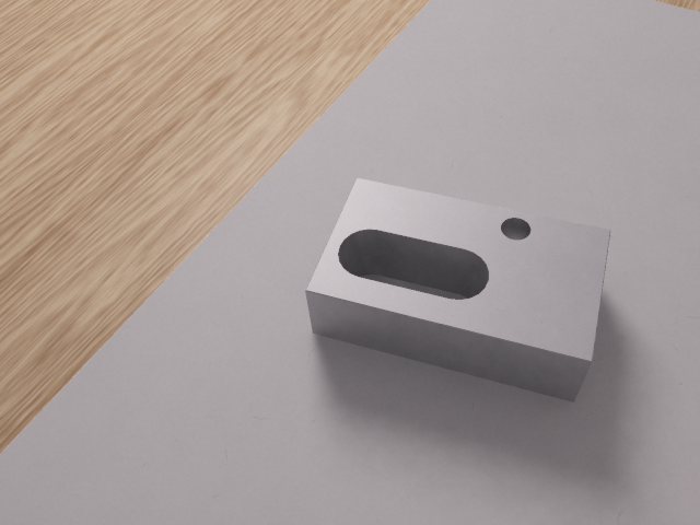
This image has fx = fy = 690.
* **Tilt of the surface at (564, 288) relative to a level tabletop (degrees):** 0
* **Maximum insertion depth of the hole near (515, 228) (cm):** 0.8
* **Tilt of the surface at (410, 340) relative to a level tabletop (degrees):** 90
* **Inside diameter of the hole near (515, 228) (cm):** 1.7
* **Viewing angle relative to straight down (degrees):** 38
